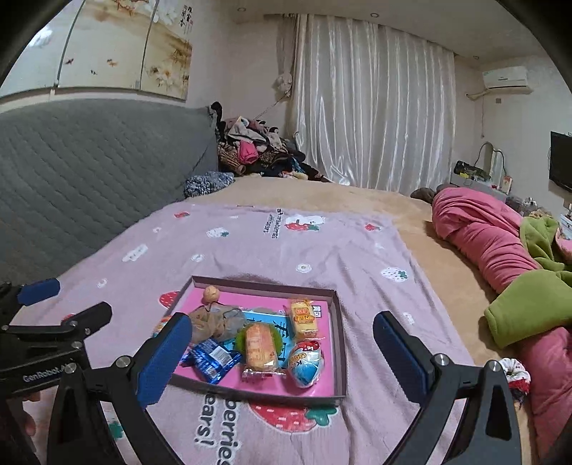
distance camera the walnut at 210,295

About 41 cm

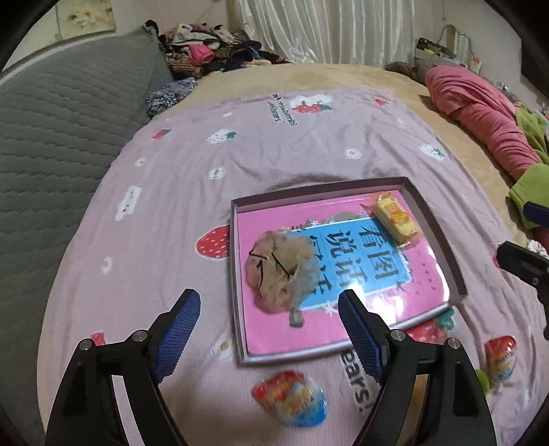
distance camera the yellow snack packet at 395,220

About 27 cm

